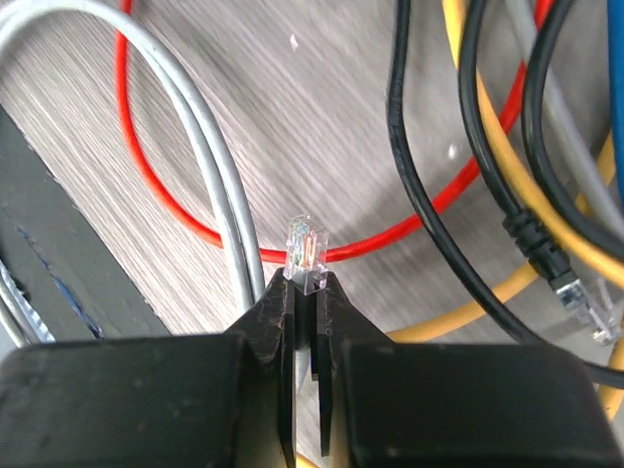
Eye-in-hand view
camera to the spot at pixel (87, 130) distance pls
0.233 metres or so.
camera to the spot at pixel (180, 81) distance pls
0.154 metres or so.
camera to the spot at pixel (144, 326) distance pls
0.251 metres or so.
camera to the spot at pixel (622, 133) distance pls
0.114 metres or so.
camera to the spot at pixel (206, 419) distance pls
0.038 metres or so.
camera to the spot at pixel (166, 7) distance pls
0.188 metres or so.
